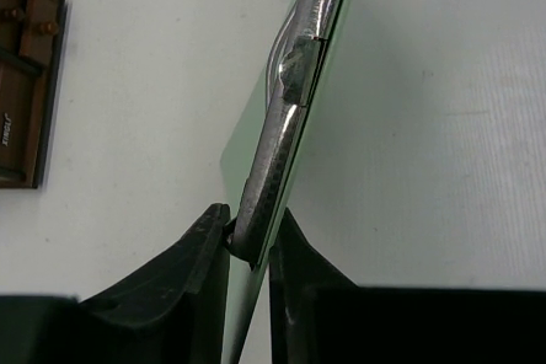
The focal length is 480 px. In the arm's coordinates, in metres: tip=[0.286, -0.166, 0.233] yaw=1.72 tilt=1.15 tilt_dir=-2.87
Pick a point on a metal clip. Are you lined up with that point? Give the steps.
Metal clip: at (295, 71)
Where the gripper would land, going straight down: (342, 256)
Gap right in the image ≈ 0.027 m (as if seen from straight overhead; perspective puts the point's pixel left of the landing spot)
Gap up in the image ≈ 0.020 m
Image right, in the arm's axes = (cos(yaw), sin(yaw)) = (cos(1.72), sin(1.72)) = (-0.149, 0.989)
Image up, in the arm's axes = (-sin(yaw), cos(yaw)) = (-0.989, -0.149)
Move = gap right × image right + gap up × image up = 0.027 × (-0.149, 0.989) + 0.020 × (-0.989, -0.149) = (-0.024, 0.024) m
Target = tip + move = (0.286, -0.166) + (-0.024, 0.024) = (0.262, -0.142) m
Distance to move = √((-0.024)² + 0.024²) = 0.034 m
Lined up (within 0.02 m)? 0.034 ≥ 0.02, so no
